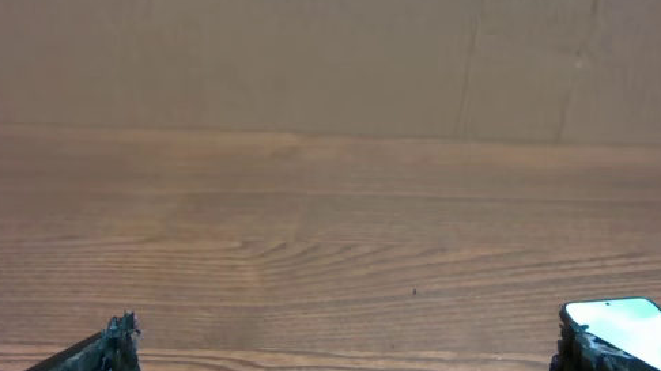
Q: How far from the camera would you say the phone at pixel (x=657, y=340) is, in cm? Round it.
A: It's roughly 29 centimetres from the lens.
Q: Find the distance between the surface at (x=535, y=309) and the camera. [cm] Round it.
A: 33 centimetres from the camera.
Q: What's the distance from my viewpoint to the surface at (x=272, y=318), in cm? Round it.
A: Roughly 32 centimetres.
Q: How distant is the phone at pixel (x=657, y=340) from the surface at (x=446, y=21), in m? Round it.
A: I'd say 0.41 metres.
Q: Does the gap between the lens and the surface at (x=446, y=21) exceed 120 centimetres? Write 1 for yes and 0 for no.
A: 0
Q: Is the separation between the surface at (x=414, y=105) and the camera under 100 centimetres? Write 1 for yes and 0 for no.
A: 1
